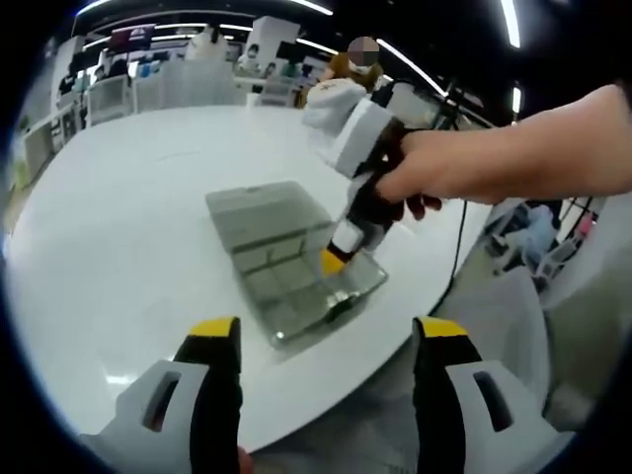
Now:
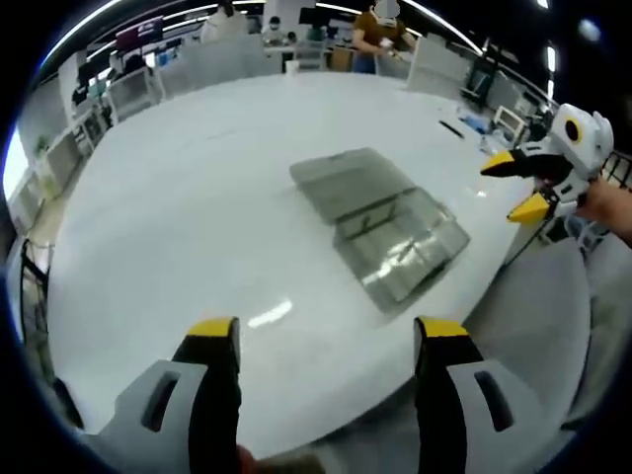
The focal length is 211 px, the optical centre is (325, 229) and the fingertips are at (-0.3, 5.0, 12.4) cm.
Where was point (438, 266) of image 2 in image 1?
[345, 303]
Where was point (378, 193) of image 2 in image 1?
[287, 226]
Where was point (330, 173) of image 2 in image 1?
[246, 204]
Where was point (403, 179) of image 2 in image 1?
[320, 214]
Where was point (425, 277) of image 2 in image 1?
[327, 315]
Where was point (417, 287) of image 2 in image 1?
[315, 325]
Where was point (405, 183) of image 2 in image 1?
[320, 218]
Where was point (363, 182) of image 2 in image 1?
[275, 215]
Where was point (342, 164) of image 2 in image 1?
[259, 196]
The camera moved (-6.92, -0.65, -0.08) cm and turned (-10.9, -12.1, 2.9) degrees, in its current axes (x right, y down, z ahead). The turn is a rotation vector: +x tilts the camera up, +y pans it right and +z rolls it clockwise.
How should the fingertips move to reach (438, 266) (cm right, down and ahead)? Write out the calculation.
Same point in image 1: (345, 303)
Lens distortion: too large to triangulate
Depth by eye ~ 21.5 cm
Right of the camera ~ 13.1 cm
Down from the camera ~ 4.2 cm
Offset = (right, down, depth) - fingertips = (13.1, 4.2, 21.5) - (-0.3, 5.0, 12.4) = (13.4, -0.8, 9.1) cm
Would the fingertips close on that exact spot? no
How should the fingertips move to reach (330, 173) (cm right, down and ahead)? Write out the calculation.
Same point in image 1: (246, 204)
Lens distortion: too large to triangulate
Depth by eye ~ 32.4 cm
Right of the camera ~ 0.8 cm
Down from the camera ~ -8.8 cm
Offset = (right, down, depth) - fingertips = (0.8, -8.8, 32.4) - (-0.3, 5.0, 12.4) = (1.1, -13.8, 20.0) cm
Would the fingertips close on that exact spot? no
